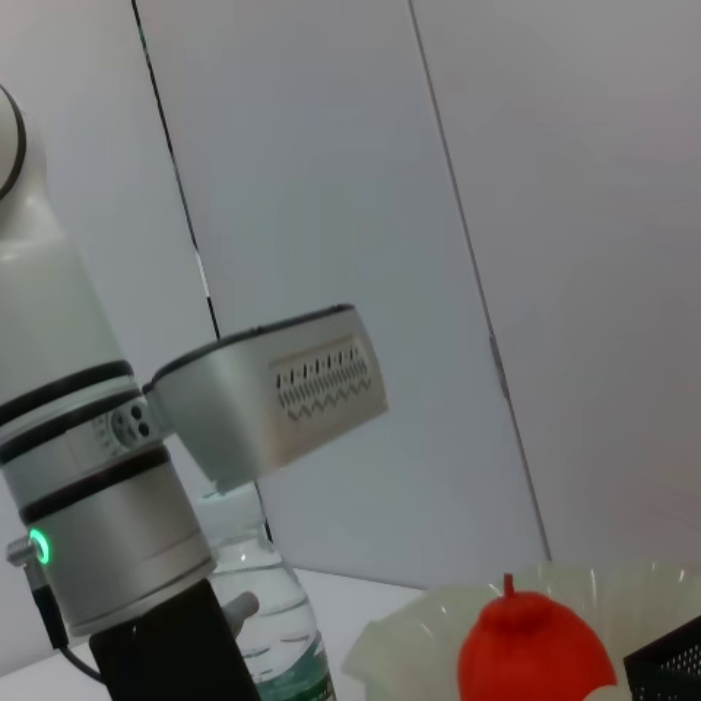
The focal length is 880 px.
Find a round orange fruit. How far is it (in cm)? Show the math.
Position in the image: (532, 649)
Endpoints: (468, 637), (598, 637)
Size in pixels = 598 − 468 = 130 px
True size ≈ 6.9 cm
Distance from the camera = focal length × true size / size in pixels = 880 × 6.9 / 130 = 46.7 cm
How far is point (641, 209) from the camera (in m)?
0.53
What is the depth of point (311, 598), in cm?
85.5
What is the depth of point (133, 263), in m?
0.97
